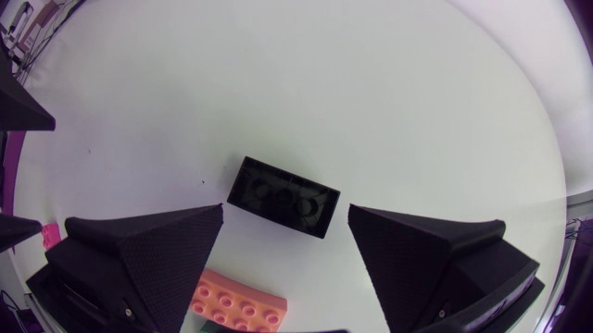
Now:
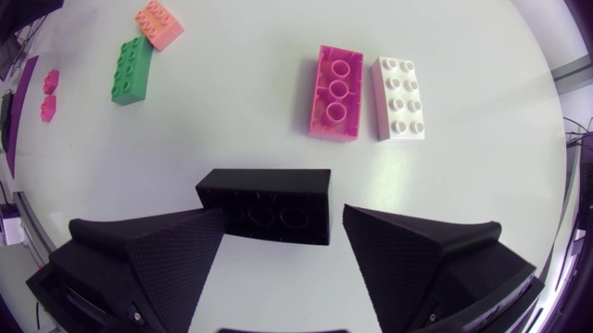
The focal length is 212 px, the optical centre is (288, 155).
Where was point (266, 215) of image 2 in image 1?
on the gripper
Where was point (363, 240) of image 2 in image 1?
on the gripper
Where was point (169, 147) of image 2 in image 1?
out of view
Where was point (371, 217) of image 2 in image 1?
on the gripper
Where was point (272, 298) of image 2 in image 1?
out of view
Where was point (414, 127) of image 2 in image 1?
out of view
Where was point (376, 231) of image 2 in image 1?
on the gripper
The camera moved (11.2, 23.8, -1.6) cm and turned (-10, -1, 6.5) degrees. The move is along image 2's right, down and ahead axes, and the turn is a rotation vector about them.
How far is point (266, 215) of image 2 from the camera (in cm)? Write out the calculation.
Same point in image 1: it moves with the camera, so can't triangulate
Depth by eye ≈ 9.2 cm
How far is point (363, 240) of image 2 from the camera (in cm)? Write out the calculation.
Same point in image 1: it moves with the camera, so can't triangulate
Depth by eye ≈ 8.8 cm
